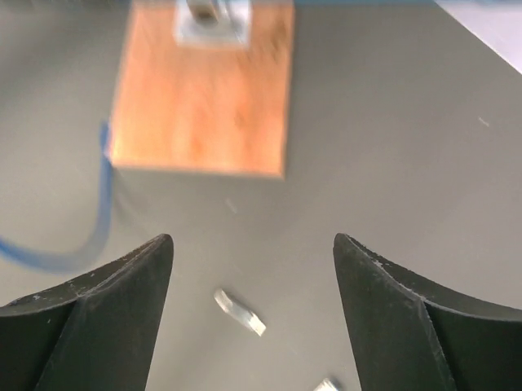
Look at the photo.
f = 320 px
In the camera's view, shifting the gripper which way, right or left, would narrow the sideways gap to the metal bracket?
left

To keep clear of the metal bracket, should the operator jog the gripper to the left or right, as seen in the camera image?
right

